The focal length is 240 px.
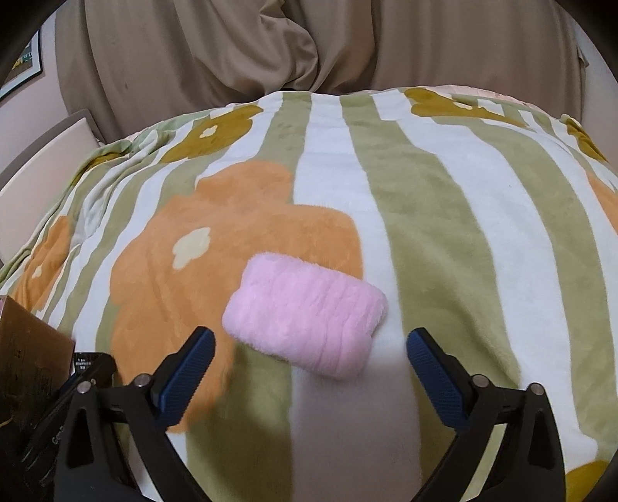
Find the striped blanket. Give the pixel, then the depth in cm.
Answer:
(443, 216), 14.3 cm

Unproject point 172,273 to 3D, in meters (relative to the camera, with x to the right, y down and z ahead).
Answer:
(-0.111, 0.008, 0.170)

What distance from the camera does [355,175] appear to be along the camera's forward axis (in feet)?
0.65

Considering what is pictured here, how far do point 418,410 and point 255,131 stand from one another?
17.92 inches

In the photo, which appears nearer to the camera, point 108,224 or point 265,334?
point 265,334

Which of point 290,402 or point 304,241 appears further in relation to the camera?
point 304,241

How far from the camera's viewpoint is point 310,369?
0.10 meters

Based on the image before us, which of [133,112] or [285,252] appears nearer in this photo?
[285,252]

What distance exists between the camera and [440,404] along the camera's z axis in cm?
6.9

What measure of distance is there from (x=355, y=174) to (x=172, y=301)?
18.6 cm

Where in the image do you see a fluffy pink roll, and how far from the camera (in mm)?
(305,312), 109 mm

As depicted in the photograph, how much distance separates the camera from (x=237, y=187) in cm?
24.1

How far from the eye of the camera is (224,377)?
0.13 metres

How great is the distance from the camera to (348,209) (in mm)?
171

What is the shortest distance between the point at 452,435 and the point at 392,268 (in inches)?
4.17

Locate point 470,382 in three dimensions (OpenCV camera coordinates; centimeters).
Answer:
(5.8, 4.2, 6.3)

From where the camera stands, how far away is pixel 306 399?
114 mm

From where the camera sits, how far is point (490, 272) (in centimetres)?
11.7

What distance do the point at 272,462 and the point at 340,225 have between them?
0.511ft
